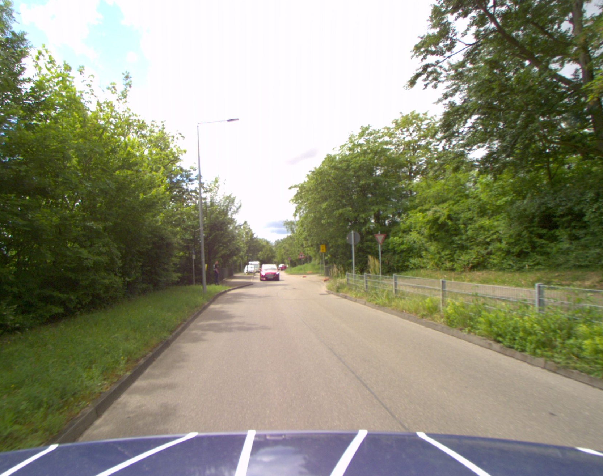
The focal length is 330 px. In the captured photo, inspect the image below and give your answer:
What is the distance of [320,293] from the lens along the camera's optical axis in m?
17.6

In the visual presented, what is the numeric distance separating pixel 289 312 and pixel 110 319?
549cm

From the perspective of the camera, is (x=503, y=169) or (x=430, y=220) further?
(x=430, y=220)

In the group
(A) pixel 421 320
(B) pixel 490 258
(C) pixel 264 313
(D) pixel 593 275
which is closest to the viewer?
(A) pixel 421 320

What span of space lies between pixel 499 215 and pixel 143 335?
18.4 meters

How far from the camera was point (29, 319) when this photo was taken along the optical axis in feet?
20.9

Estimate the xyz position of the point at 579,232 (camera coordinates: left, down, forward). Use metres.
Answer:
(-10.38, -0.12, 14.42)

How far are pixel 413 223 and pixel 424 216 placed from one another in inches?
151

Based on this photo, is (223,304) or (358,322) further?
(223,304)

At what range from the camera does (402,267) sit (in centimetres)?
2512

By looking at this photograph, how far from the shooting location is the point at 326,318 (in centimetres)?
973

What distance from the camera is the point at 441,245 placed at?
21.0 metres

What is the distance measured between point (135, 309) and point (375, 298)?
779 centimetres

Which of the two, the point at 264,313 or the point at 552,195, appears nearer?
the point at 264,313

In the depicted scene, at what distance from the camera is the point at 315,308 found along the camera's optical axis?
11.8 metres

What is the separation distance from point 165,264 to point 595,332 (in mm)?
15140

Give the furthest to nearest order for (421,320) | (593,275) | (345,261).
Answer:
1. (345,261)
2. (593,275)
3. (421,320)

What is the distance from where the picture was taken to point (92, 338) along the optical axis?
5.75 m

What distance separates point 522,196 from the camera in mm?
17577

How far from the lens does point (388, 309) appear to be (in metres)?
10.1

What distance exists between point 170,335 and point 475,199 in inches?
705

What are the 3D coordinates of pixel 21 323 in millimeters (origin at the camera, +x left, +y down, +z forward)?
(5904, 1789, 5992)

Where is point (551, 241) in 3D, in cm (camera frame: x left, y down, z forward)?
(-1026, 26, 1565)
